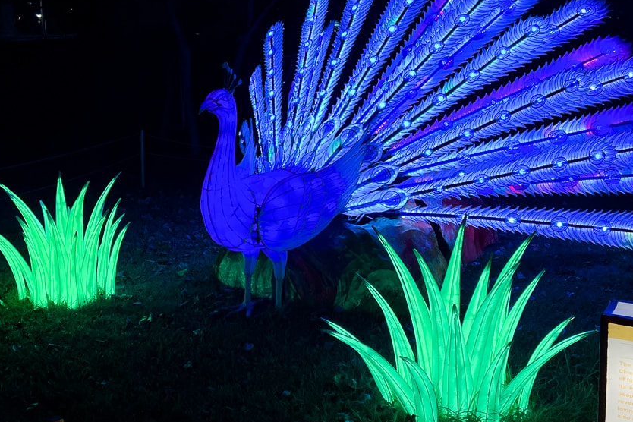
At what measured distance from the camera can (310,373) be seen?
15.3 ft

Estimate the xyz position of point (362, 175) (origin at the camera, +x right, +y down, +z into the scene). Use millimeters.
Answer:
(397, -307, 5822)

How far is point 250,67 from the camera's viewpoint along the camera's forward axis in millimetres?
13510

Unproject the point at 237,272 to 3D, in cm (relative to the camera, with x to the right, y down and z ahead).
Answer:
(-77, 59, 651)

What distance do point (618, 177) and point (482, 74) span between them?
134 centimetres

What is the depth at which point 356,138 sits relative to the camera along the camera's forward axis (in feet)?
18.9

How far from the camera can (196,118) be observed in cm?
1320

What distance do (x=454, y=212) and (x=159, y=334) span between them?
264 cm

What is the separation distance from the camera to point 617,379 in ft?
8.68

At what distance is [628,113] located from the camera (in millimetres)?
5090

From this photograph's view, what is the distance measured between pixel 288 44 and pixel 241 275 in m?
7.57

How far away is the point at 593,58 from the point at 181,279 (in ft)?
14.1

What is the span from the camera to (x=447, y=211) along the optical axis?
5.79 metres

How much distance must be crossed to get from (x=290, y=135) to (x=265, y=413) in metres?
2.72

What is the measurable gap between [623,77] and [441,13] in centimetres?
164

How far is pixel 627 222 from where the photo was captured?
16.3 ft

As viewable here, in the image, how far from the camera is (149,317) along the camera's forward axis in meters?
5.74

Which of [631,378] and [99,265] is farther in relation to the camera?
[99,265]

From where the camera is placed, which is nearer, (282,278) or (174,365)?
(174,365)

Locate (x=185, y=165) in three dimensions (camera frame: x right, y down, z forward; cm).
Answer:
(-242, -83, 1231)

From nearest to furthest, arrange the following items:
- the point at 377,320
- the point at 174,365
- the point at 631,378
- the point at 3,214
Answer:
the point at 631,378, the point at 174,365, the point at 377,320, the point at 3,214

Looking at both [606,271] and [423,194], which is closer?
[423,194]

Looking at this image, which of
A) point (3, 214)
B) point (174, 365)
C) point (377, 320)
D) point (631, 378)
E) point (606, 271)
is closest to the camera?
point (631, 378)
